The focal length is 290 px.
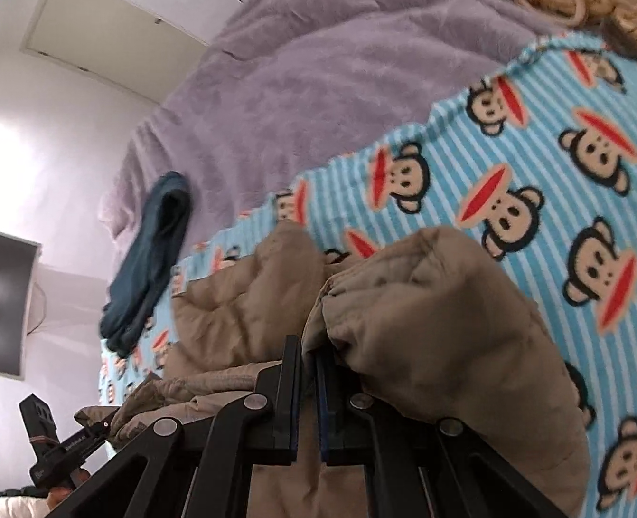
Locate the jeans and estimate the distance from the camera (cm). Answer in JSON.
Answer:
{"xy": [146, 260], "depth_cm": 56.1}

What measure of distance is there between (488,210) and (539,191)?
55mm

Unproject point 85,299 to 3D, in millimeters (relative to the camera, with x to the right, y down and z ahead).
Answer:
(-1310, 214, 1260)

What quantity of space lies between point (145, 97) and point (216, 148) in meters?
2.43

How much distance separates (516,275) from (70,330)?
5.816ft

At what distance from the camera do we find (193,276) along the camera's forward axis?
45.6 centimetres

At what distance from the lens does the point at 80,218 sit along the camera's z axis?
1.36 m

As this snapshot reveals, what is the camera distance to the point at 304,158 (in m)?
0.39

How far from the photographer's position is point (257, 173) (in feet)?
1.47

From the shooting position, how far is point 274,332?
0.889ft

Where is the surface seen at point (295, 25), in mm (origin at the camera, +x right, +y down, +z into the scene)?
(-43, -523, 503)

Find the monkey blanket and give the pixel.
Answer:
(573, 184)

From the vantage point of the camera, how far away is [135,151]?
749 mm

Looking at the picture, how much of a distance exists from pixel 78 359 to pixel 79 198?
1.01 m

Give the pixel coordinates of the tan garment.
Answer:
(432, 327)

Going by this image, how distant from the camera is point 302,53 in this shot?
47.8 centimetres

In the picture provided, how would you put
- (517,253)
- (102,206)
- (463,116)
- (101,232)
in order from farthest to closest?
1. (101,232)
2. (102,206)
3. (463,116)
4. (517,253)

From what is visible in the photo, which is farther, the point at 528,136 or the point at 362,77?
the point at 362,77

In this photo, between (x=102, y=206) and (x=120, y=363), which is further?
(x=102, y=206)

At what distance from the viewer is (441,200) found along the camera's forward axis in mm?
257
